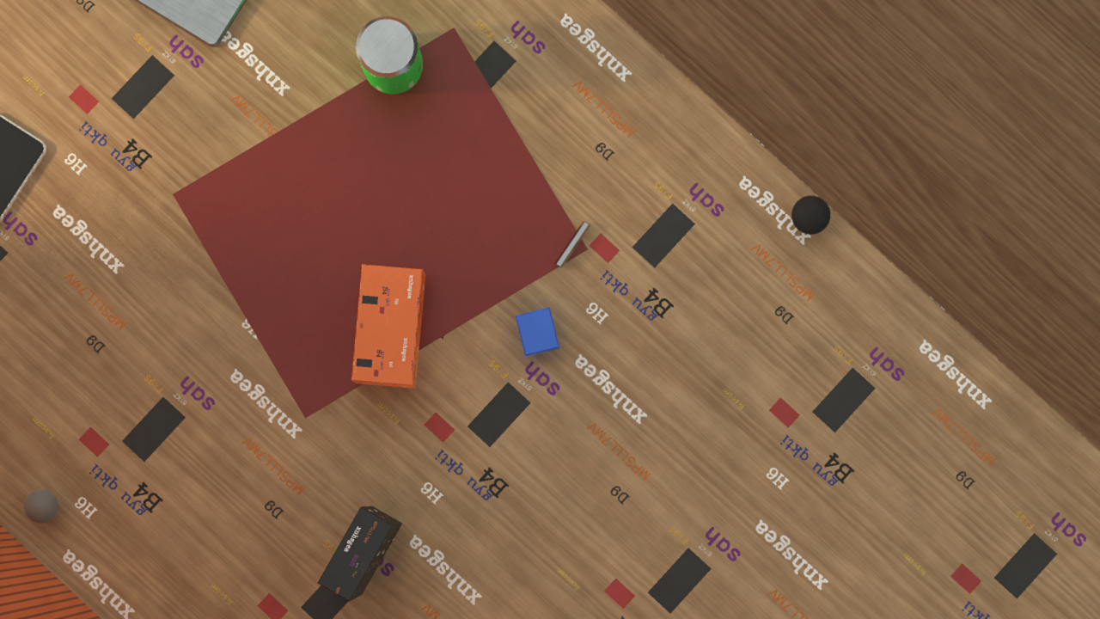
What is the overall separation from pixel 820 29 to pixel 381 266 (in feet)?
3.39

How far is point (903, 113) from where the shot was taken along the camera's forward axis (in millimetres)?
3595

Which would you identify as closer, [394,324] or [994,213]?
[394,324]

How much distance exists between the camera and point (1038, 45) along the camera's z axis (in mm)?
3602

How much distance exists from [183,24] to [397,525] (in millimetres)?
607

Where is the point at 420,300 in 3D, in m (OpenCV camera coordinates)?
(-0.140, -0.010, 2.814)

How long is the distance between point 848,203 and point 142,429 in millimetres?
1157

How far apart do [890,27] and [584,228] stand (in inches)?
35.61

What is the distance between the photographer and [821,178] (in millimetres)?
3589

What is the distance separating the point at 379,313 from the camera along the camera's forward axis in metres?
2.80

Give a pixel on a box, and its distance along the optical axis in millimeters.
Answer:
(388, 326), 2796 millimeters

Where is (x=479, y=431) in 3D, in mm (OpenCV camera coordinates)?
(-77, 133, 2862)

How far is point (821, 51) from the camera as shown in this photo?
360.1 cm

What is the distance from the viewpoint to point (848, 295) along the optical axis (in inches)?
113.13

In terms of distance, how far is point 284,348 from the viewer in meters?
2.87

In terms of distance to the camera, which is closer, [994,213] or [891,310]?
[891,310]

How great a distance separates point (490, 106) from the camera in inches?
113.66
